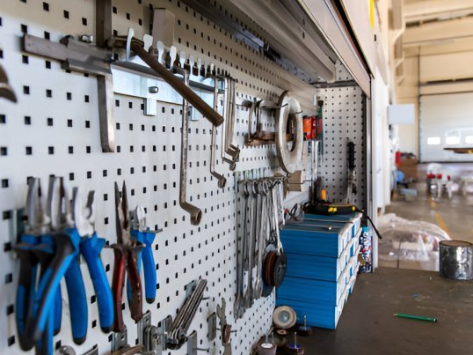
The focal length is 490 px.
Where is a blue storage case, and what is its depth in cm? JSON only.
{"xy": [316, 239], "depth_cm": 117.3}
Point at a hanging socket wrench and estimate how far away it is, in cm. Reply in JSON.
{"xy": [184, 157], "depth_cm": 76.2}
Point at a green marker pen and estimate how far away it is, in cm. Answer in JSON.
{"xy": [416, 317], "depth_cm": 127.2}
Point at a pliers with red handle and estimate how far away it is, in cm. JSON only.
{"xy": [126, 263], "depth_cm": 57.1}
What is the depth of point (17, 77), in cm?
50.7
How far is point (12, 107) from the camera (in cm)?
50.3
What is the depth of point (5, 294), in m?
0.497
